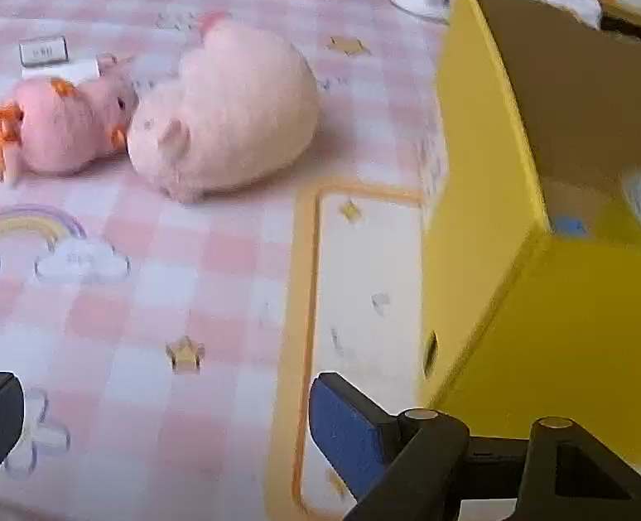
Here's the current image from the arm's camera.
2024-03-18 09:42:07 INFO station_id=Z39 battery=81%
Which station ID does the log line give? Station ID Z39
Can you tell how far pixel (116, 17) is from the camera? 0.476 meters
Depth estimate for the pale pink plush pig @ (233, 108), please. 0.297 meters
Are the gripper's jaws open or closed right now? They are open.
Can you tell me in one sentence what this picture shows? Two pink plush toys lie on a pink and white checked surface with printed stars and a rainbow, next to an open yellow box and the dark jaws of a gripper.
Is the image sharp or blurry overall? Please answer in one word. Blurry
At what distance from the camera does the smaller pink plush @ (61, 124) appear? 0.297 meters
From where this photo was taken, how far away is the yellow box @ (599, 315)? 0.191 meters
